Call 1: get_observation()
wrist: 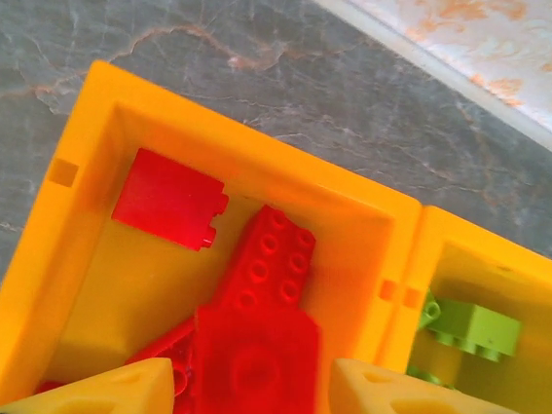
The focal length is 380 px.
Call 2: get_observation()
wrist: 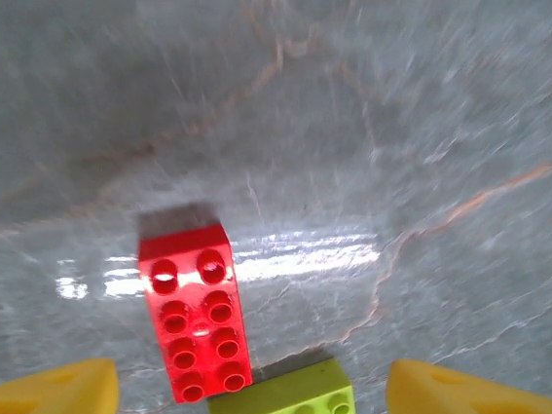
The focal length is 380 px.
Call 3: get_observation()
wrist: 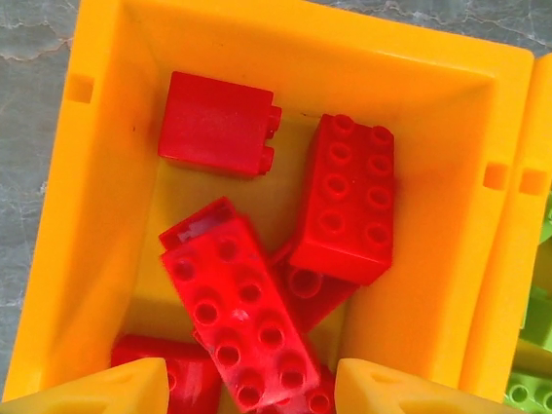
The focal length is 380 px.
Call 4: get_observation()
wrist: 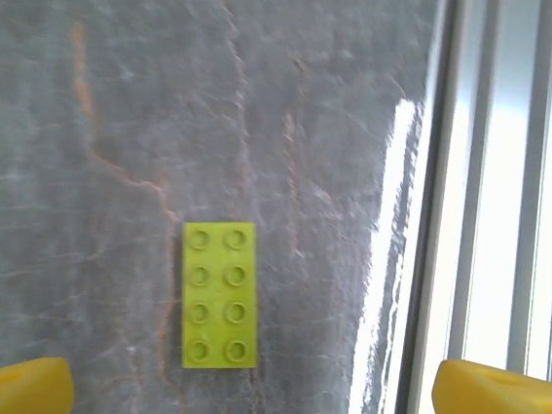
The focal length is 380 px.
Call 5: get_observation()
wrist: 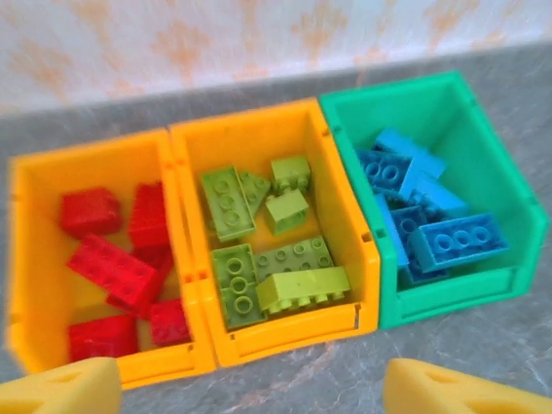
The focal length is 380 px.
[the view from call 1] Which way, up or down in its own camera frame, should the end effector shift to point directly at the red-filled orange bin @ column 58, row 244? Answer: up
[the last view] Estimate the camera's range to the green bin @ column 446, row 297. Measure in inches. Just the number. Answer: 10.9
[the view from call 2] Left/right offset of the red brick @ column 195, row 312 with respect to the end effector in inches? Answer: 0.8 to the left
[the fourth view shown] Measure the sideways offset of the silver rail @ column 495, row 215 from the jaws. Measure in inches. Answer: 4.6 to the right
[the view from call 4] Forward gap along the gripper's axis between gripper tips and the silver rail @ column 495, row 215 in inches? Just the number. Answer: 4.0
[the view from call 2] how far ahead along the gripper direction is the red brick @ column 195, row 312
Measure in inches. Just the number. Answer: 1.6
